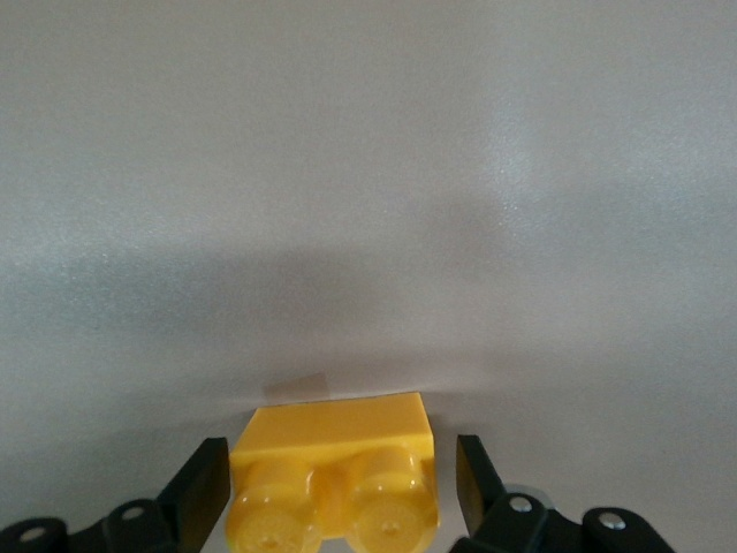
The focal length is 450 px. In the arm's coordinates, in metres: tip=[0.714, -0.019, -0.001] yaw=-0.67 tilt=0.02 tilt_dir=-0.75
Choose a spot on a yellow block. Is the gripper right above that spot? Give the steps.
Yellow block: at (326, 469)
Going straight down, the gripper lands at: (344, 450)
Error right in the picture ≈ -0.004 m
Error up in the picture ≈ 0.008 m (as if seen from straight overhead; perspective puts the point's pixel below the landing spot)
Picture right, in the arm's axes = (cos(yaw), sin(yaw)) = (cos(-0.67), sin(-0.67)) = (0.784, -0.621)
Picture up, in the arm's axes = (-sin(yaw), cos(yaw)) = (0.621, 0.784)
Move = error right × picture right + error up × picture up = -0.004 × (0.784, -0.621) + 0.008 × (0.621, 0.784) = (0.002, 0.009) m
Goal = tip + move = (0.714, -0.019) + (0.002, 0.009) = (0.716, -0.010) m
Length of the move = √(0.002² + 0.009²) = 0.009 m
Lined up (within 0.02 m)? 0.009 < 0.02, so yes
